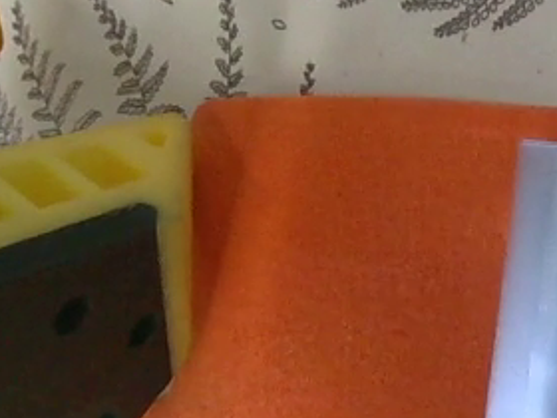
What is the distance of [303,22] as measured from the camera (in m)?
0.132

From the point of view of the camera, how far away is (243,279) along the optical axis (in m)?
0.134

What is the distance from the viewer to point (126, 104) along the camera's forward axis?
0.167 metres

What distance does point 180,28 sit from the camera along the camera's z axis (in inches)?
6.06

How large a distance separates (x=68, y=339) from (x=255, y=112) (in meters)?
0.054

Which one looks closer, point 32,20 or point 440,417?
point 440,417

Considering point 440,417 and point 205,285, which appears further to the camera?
point 205,285

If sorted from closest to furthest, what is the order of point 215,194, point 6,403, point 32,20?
1. point 6,403
2. point 215,194
3. point 32,20

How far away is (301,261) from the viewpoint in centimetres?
12.7

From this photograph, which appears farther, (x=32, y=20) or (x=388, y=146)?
(x=32, y=20)

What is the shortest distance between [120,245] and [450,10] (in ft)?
0.190

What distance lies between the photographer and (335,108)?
0.124m

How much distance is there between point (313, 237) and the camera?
12.5 centimetres

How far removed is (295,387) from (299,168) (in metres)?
0.036

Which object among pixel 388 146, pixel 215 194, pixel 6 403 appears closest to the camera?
pixel 6 403

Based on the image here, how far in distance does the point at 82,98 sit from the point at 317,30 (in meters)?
0.069

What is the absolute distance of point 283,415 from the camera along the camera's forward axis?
5.10 inches

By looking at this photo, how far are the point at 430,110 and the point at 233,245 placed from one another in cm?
4.2

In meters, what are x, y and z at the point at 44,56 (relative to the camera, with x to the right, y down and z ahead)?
(-0.055, -0.036, 0.186)

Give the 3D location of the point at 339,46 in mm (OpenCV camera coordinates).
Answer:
(10, -26, 128)

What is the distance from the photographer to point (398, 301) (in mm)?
116

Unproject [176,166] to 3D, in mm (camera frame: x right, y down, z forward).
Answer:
(-16, -6, 120)

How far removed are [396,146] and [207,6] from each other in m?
0.053
